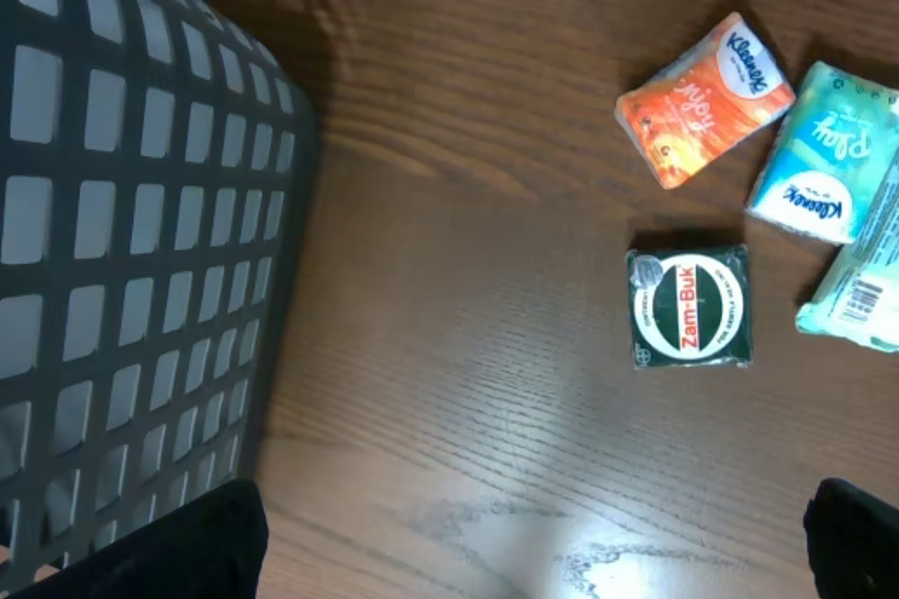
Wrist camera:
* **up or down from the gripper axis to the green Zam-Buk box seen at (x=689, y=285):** Down.
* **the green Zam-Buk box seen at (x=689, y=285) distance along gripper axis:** 19.9 cm.
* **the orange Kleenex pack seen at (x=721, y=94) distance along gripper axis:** 21.6 cm.
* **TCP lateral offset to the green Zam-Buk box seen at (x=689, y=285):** Right 8.2 cm.
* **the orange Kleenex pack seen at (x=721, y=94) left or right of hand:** Right.
